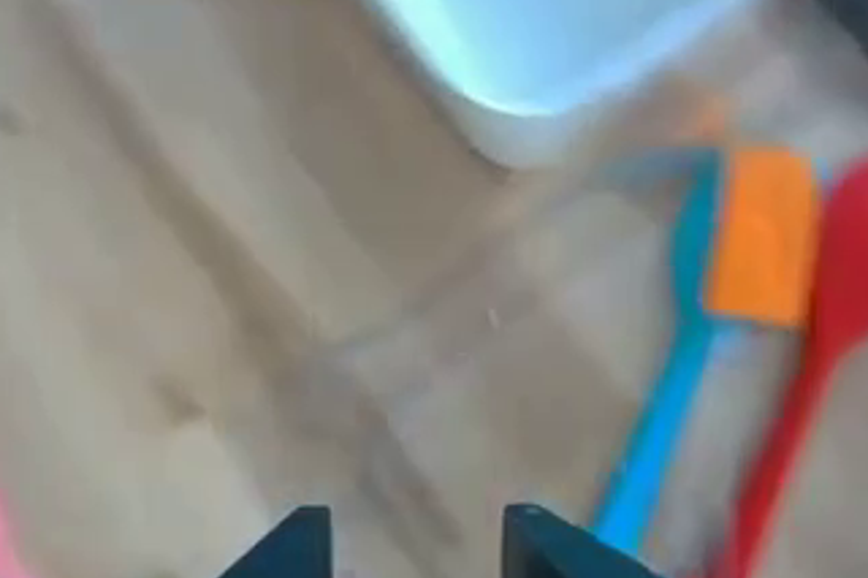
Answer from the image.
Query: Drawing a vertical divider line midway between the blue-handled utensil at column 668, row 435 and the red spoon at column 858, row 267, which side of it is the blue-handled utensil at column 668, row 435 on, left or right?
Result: left
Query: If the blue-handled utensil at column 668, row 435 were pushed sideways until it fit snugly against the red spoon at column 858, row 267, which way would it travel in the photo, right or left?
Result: right
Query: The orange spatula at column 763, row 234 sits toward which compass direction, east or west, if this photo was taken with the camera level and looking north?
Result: east
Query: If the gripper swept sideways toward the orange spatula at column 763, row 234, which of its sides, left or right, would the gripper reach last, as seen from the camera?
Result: right
